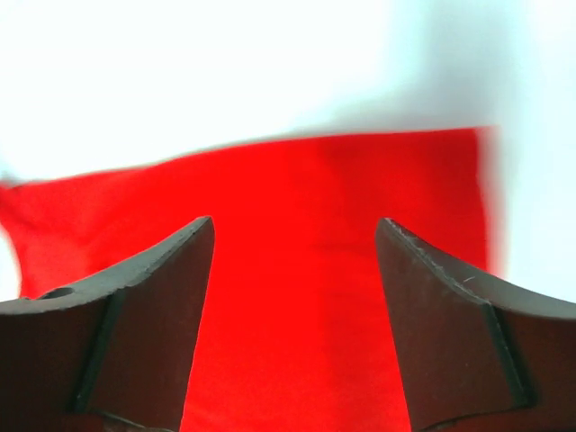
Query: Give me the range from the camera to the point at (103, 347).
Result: about 7 cm
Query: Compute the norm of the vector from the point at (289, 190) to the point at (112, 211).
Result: about 21 cm
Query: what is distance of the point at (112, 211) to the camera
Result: about 36 cm
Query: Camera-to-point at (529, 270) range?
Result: about 19 cm
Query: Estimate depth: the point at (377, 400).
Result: about 23 cm
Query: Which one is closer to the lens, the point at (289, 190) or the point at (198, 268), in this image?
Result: the point at (198, 268)
